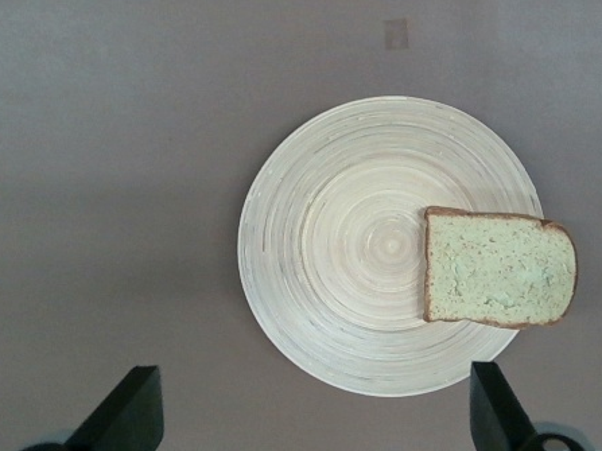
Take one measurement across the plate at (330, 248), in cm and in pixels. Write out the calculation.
Actual size ≈ 29.7 cm
Edges: (354, 390), (415, 98)
Apparent size = √((415 − 354)² + (390 − 98)²) = 298 px
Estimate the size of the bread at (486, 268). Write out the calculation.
Actual size ≈ 13.8 cm
Edges: (426, 263), (575, 276)
Apparent size = √((575 − 426)² + (276 − 263)²) = 150 px
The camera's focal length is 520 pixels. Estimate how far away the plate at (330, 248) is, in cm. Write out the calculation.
Distance from the camera = focal length × actual size / apparent size = 520 × 29.7 / 298 = 51.8 cm
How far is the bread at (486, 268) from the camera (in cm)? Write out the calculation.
Distance from the camera = focal length × actual size / apparent size = 520 × 13.8 / 150 = 47.8 cm
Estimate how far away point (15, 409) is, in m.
0.56
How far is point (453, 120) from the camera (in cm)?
49.4
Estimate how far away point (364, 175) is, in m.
0.52
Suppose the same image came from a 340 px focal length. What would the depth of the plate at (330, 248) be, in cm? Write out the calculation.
Distance from the camera = focal length × actual size / apparent size = 340 × 29.7 / 298 = 33.9 cm
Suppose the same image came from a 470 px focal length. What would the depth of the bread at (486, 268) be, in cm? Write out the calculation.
Distance from the camera = focal length × actual size / apparent size = 470 × 13.8 / 150 = 43.2 cm
